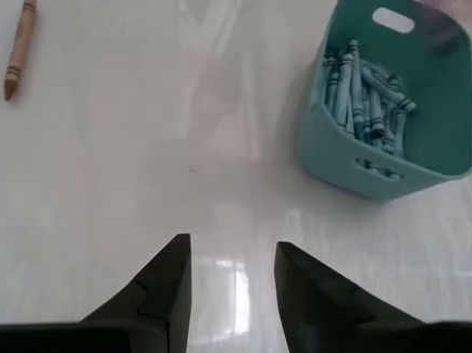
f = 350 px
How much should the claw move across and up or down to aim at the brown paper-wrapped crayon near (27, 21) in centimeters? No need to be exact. 14 left, then 9 up
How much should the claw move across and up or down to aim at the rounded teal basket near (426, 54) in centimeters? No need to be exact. 17 right, then 7 up
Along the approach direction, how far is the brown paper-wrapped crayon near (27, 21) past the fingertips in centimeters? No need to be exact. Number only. 19
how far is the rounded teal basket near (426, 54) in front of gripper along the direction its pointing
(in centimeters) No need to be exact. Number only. 21
